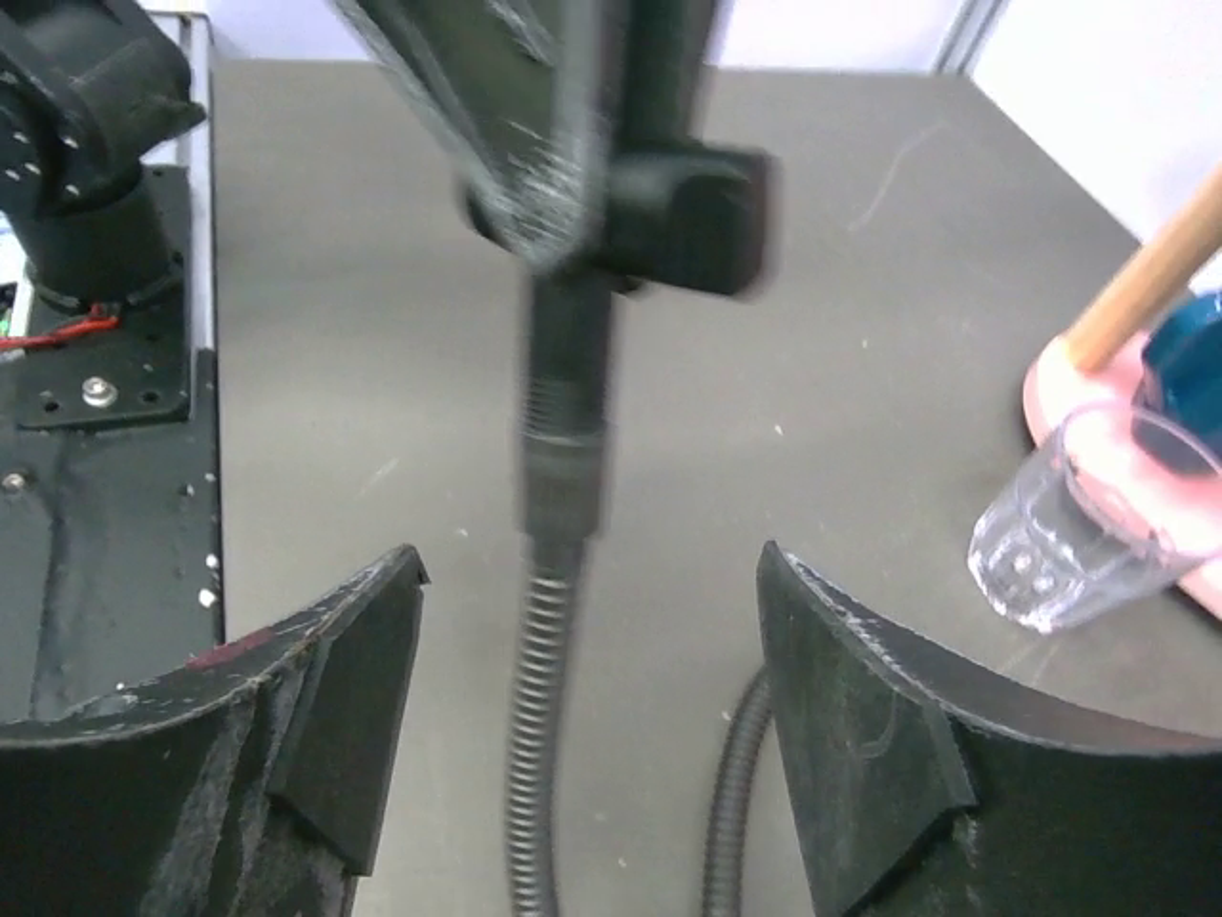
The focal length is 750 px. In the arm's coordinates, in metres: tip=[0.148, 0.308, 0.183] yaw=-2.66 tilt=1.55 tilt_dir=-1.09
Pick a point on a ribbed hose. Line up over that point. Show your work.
Ribbed hose: pixel (545, 631)
Where the gripper would land: (565, 650)
Gap right in the image ≈ -0.005 m
Gap up in the image ≈ 0.004 m
Image right, in the arm's axes = (cos(yaw), sin(yaw)) = (cos(-2.66), sin(-2.66)) = (-0.886, -0.463)
Image up, in the arm's axes = (-sin(yaw), cos(yaw)) = (0.463, -0.886)
Move = gap right × image right + gap up × image up = -0.005 × (-0.886, -0.463) + 0.004 × (0.463, -0.886) = (0.006, -0.001) m
Target = tip + move = (0.148, 0.308) + (0.006, -0.001) = (0.154, 0.307) m
Distance to move = √(0.006² + (-0.001)²) = 0.006 m
Already lined up (within 0.02 m)? 0.006 < 0.02, so yes
